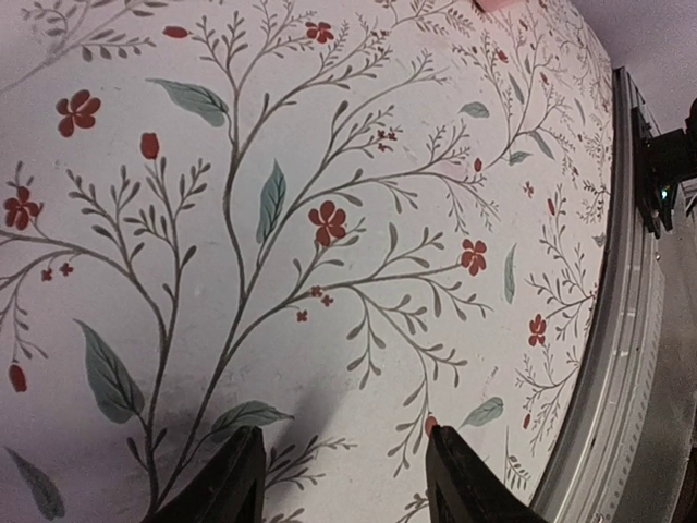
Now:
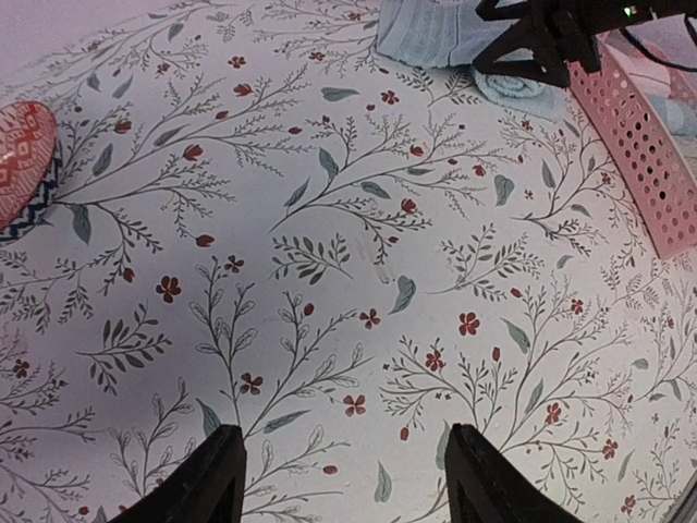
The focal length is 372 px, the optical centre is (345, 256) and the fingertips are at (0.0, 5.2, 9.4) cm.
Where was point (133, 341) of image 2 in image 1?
out of view
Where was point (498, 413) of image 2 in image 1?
[192, 261]
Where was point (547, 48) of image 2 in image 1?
out of view
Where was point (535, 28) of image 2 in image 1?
out of view
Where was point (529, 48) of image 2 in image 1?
out of view
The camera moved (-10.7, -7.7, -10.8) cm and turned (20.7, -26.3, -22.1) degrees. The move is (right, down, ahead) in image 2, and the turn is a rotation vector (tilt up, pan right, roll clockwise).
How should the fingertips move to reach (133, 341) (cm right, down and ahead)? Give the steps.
Match in image 1: out of view, so can't triangulate
Depth by eye ≈ 20.1 cm
Right of the camera ≈ -13.1 cm
Down from the camera ≈ 5.3 cm
From the fingertips = (right, down, depth) - fingertips = (-13.1, 5.3, 20.1) - (0.0, 5.2, 9.4) = (-13.1, 0.1, 10.7) cm
Is that point where the fingertips would close? no
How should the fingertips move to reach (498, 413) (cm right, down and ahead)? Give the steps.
Match in image 1: (192, 261)
Lens distortion: too large to triangulate
Depth by eye ≈ 21.8 cm
Right of the camera ≈ 10.2 cm
Down from the camera ≈ 10.4 cm
From the fingertips = (right, down, depth) - fingertips = (10.2, 10.4, 21.8) - (0.0, 5.2, 9.4) = (10.2, 5.2, 12.4) cm
Is that point where the fingertips would close? no
